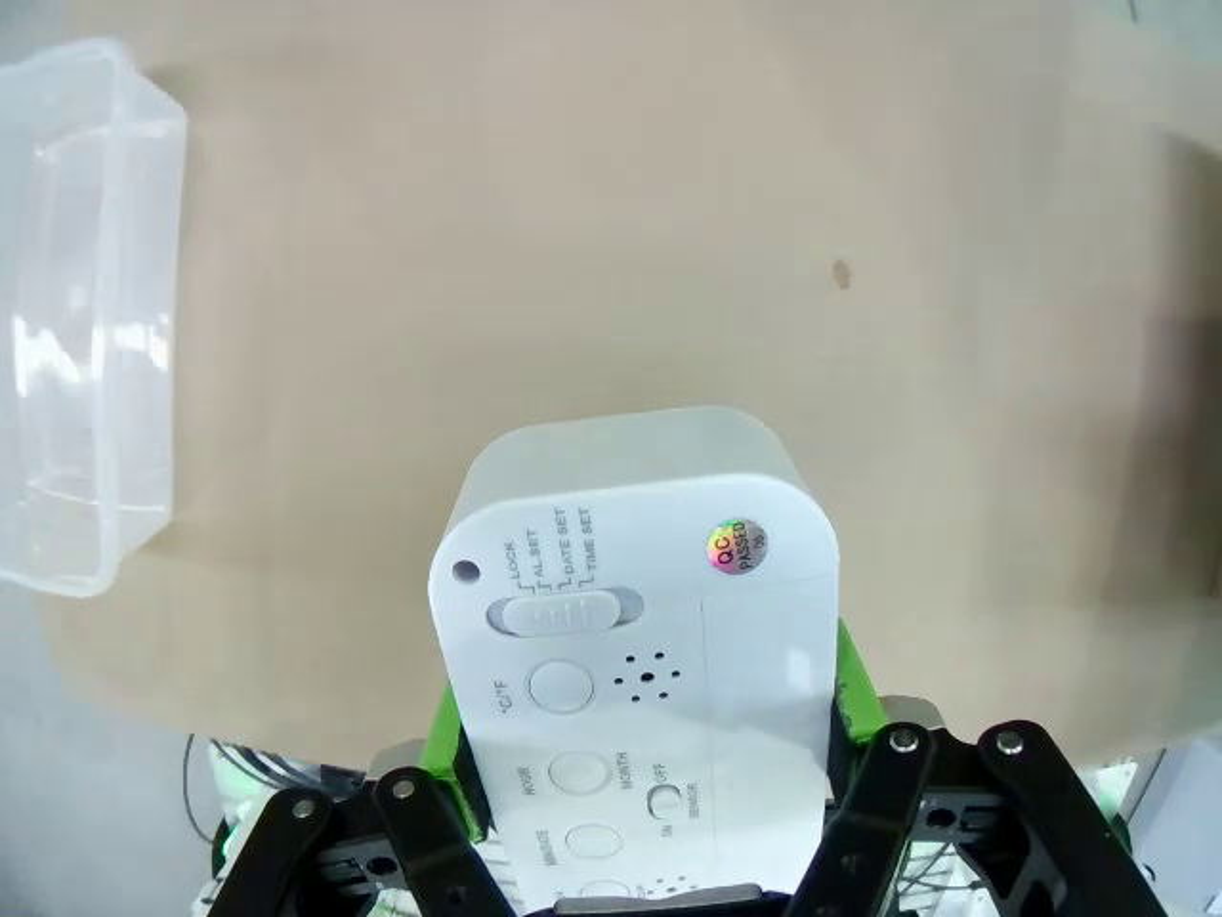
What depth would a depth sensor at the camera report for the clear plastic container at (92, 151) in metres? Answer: 0.363 metres
